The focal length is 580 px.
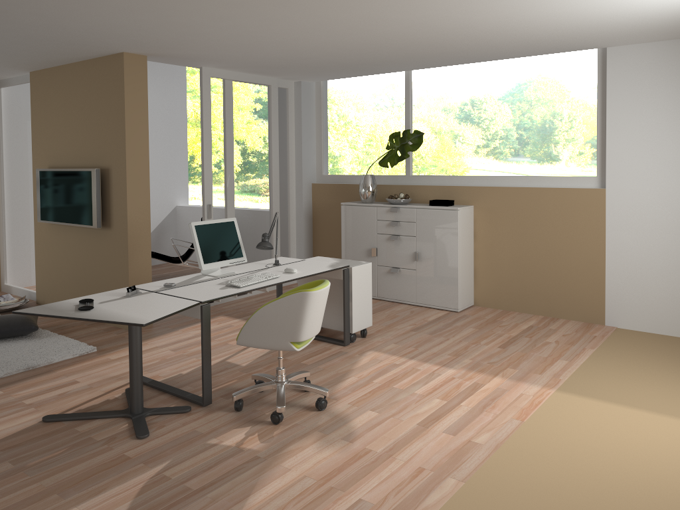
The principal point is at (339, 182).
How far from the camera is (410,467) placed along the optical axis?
9.91ft

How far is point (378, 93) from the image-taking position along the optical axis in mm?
7151

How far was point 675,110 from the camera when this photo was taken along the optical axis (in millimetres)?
5149

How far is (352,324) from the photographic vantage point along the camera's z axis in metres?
5.03

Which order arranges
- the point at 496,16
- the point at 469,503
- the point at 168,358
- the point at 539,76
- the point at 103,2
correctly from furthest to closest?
1. the point at 539,76
2. the point at 168,358
3. the point at 496,16
4. the point at 103,2
5. the point at 469,503

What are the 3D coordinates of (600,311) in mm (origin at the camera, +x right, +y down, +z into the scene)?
(2491, 1227, 5586)

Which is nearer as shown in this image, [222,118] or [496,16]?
[496,16]

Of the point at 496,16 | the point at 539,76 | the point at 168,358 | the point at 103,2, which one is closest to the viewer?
the point at 103,2

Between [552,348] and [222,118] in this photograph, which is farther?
[222,118]

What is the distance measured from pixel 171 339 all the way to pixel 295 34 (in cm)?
291

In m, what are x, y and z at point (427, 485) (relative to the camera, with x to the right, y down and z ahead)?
(0.43, 1.48, 2.85)

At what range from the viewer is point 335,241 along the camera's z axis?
750 cm

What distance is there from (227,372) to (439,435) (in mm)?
1773

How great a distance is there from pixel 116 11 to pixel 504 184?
412cm

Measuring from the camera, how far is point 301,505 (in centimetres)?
270

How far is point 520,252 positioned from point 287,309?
129 inches

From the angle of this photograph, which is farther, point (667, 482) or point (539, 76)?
point (539, 76)

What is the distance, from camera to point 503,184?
20.4ft

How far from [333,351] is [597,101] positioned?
3.43 m

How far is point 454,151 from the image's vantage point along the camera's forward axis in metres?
6.57

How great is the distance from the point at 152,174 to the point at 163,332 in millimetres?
4104

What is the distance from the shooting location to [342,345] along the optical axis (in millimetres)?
5031

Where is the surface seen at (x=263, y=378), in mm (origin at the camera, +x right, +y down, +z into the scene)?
(-515, 1312, 3923)
